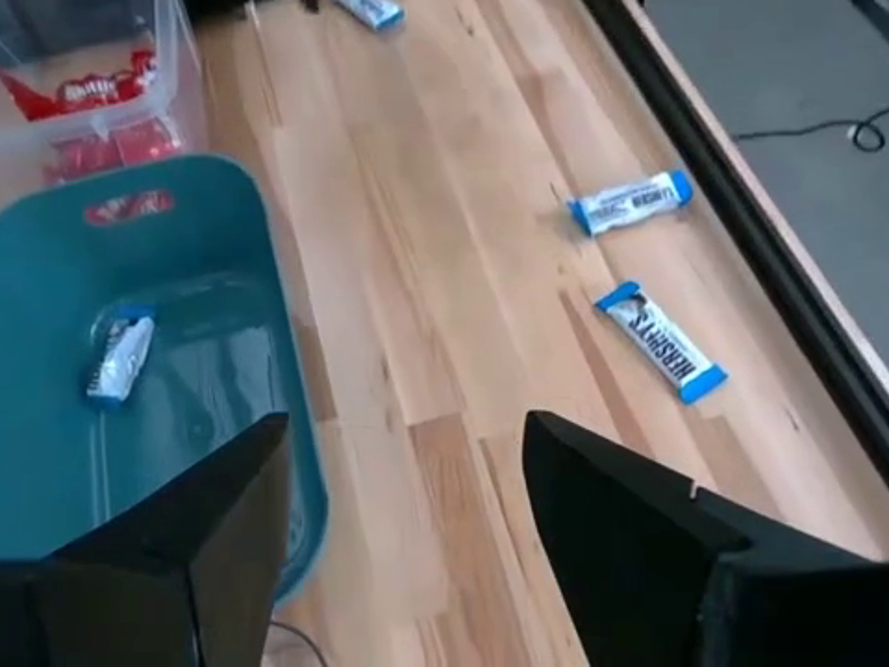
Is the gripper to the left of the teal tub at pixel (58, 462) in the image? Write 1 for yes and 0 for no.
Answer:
0
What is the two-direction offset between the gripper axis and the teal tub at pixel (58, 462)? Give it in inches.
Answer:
left 8.2 inches, then down 6.3 inches
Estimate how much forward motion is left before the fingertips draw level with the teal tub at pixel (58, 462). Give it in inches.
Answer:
around 9.5 inches
